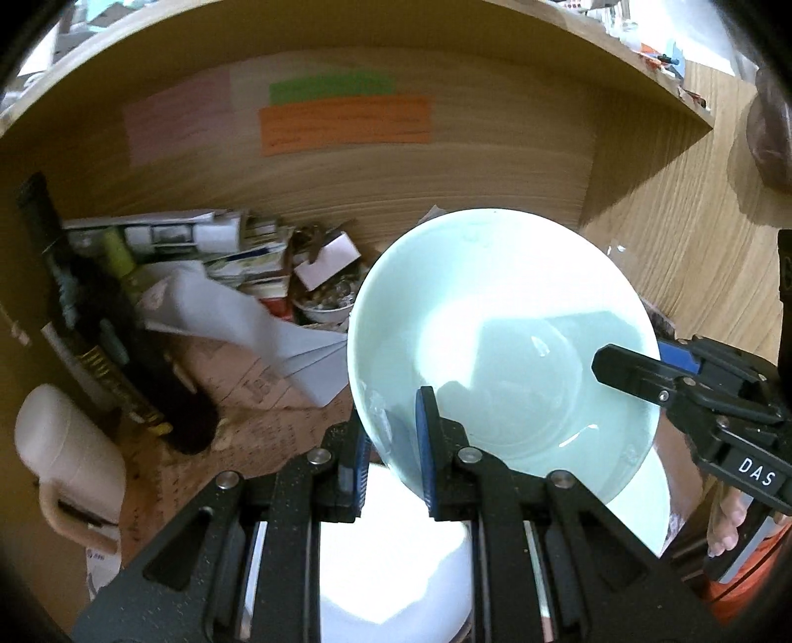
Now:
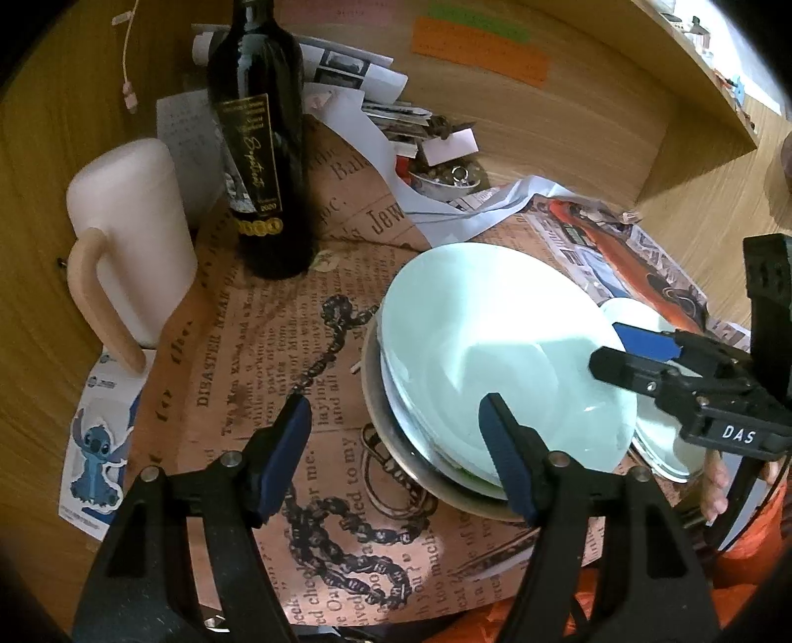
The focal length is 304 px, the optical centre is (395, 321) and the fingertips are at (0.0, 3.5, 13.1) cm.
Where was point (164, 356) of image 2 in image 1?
[127, 539]
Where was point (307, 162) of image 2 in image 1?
[174, 354]
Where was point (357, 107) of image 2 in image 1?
[201, 278]
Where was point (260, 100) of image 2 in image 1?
[96, 352]
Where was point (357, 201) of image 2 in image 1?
[231, 375]
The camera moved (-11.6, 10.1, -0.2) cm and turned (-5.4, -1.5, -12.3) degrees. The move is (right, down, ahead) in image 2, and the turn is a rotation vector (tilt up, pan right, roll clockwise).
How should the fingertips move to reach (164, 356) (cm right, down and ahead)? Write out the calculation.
Same point in image 1: (127, 539)
Lens distortion: too large to triangulate
Depth ≈ 14.9 cm
Right of the camera ≈ -14.4 cm
Down from the camera ≈ 2.2 cm
From the fingertips = (right, down, depth) − fingertips = (-14.4, 2.2, 14.9) − (0.0, 3.5, 13.1) = (-14.4, -1.3, 1.8) cm
Between the fingers? no
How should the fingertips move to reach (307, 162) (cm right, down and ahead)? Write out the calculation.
Same point in image 1: (174, 354)
Lens distortion: too large to triangulate
Depth ≈ 23.2 cm
Right of the camera ≈ -7.6 cm
Down from the camera ≈ -13.8 cm
From the fingertips = (right, down, depth) − fingertips = (-7.6, -13.8, 23.2) − (0.0, 3.5, 13.1) = (-7.6, -17.3, 10.1) cm
Between the fingers? no
